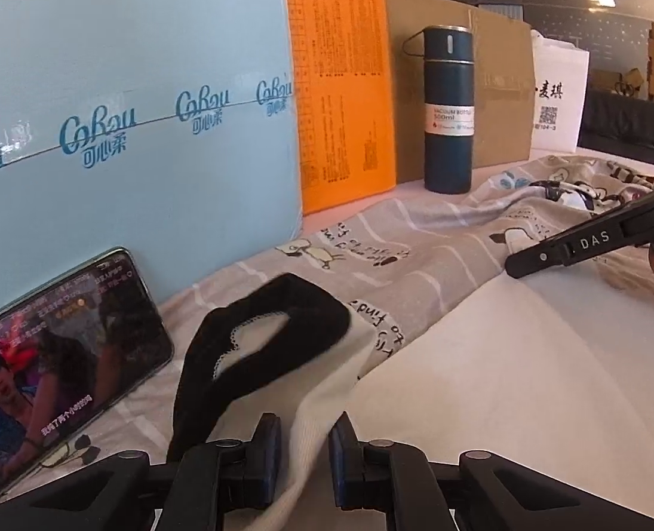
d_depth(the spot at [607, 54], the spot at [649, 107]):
2.991 m.
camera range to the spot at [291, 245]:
0.375 m.
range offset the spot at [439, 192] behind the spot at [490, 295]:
0.298 m.
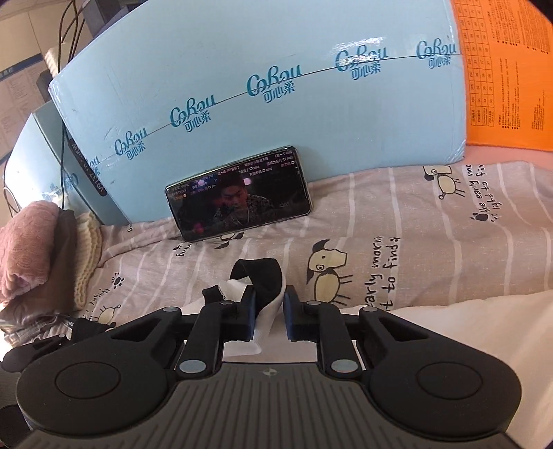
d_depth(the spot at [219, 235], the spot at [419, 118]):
0.076 m.
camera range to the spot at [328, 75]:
0.206 m.
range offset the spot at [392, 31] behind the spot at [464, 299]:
0.035 m.
